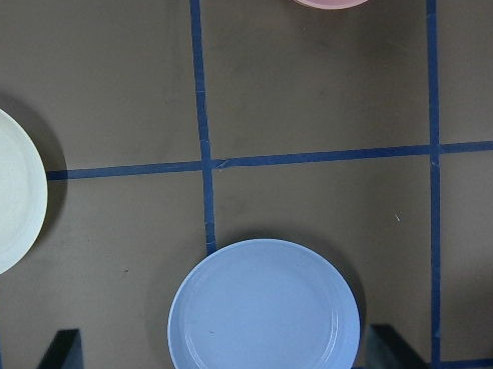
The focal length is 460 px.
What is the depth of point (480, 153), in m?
0.49
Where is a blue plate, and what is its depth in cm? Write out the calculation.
Position in the image: (266, 325)
Endpoints: (168, 324), (359, 324)
Apparent span = 359 - 168 = 191 px
True span ≈ 20.3 cm
Depth = focal length * true span / apparent span = 460 * 20.3 / 191 = 48.9 cm
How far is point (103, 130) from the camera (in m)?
0.49
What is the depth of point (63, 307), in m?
0.51
